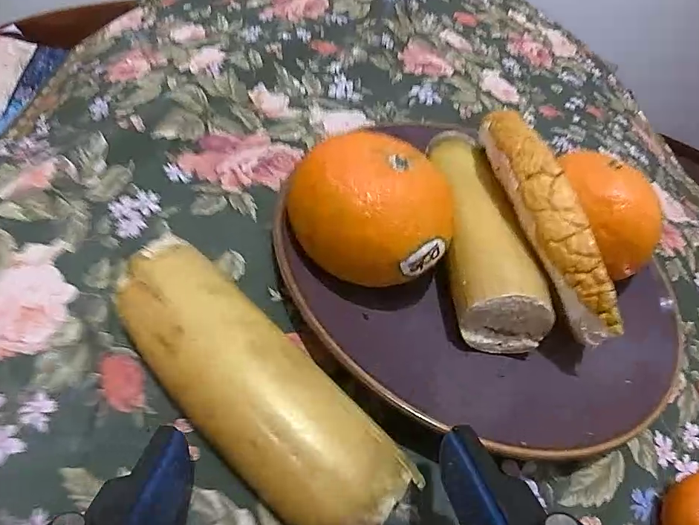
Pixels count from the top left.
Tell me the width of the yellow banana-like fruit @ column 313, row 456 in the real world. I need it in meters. About 0.037 m.
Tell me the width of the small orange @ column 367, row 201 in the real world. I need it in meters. About 0.059 m.
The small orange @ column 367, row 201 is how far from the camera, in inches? Maybe 5.7 in.
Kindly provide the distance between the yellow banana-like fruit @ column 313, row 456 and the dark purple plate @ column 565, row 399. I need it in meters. I'd say 0.104 m.
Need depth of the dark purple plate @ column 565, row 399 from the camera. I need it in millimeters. Depth: 152 mm.
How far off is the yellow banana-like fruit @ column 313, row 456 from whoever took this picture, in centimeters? 10.9 cm, roughly.
